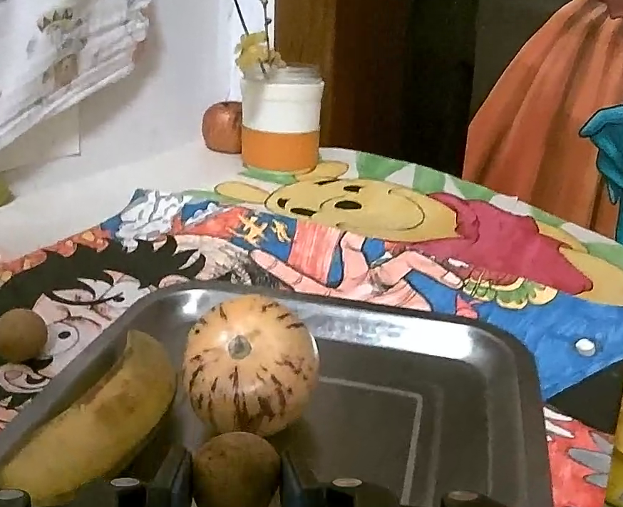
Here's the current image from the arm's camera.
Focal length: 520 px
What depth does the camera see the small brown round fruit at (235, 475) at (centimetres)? 11.9
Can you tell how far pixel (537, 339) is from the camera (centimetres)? 25.3
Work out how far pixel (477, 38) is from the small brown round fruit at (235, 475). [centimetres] 69.2
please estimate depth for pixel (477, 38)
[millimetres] 662
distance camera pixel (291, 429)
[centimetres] 20.5
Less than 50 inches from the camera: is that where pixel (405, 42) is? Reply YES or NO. YES.
